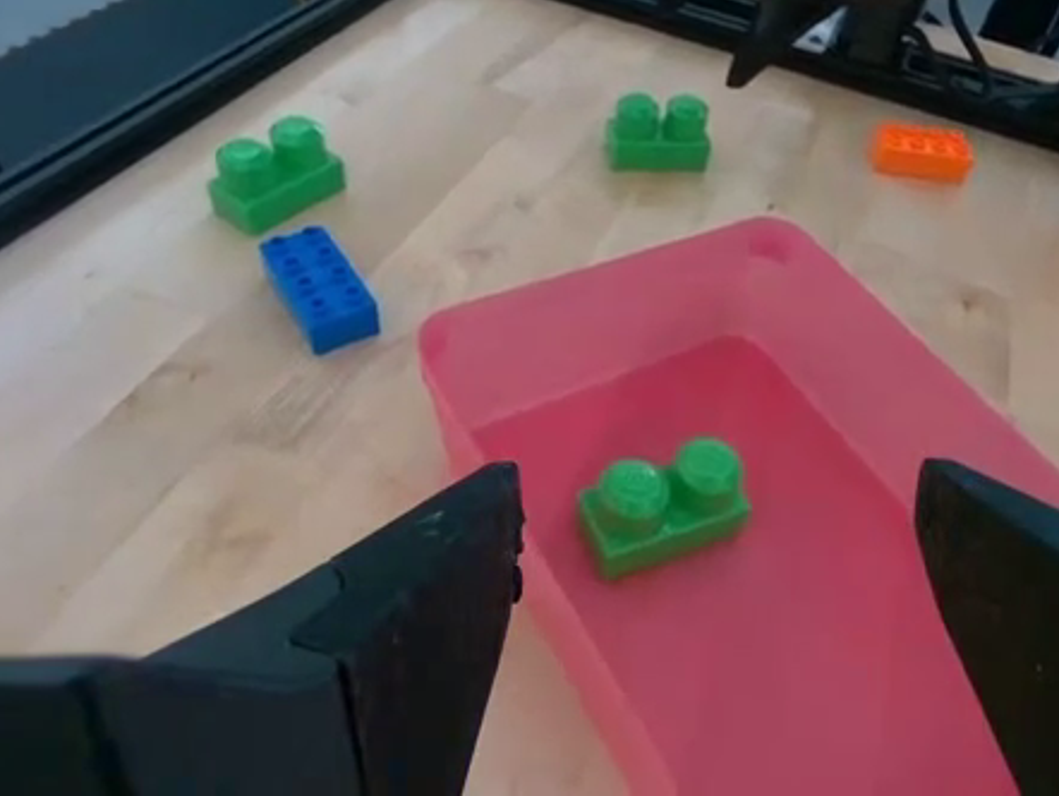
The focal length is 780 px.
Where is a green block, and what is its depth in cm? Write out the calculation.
Position in the image: (279, 176)
Endpoints: (213, 203), (325, 147)
Apparent size = sqrt((325 - 213)**2 + (203 - 147)**2) = 125 px
Actual size ~ 6.2 cm
Distance = focal length * actual size / apparent size = 780 * 6.2 / 125 = 38.7 cm
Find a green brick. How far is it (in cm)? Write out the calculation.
Position in the image: (662, 145)
Endpoints: (607, 130), (705, 133)
Apparent size = sqrt((705 - 607)**2 + (133 - 130)**2) = 98 px
Actual size ~ 6.1 cm
Distance = focal length * actual size / apparent size = 780 * 6.1 / 98 = 48.6 cm
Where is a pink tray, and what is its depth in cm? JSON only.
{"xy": [763, 665], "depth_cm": 28.4}
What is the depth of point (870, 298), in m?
0.330
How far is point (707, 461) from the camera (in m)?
0.296
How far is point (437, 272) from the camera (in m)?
0.402
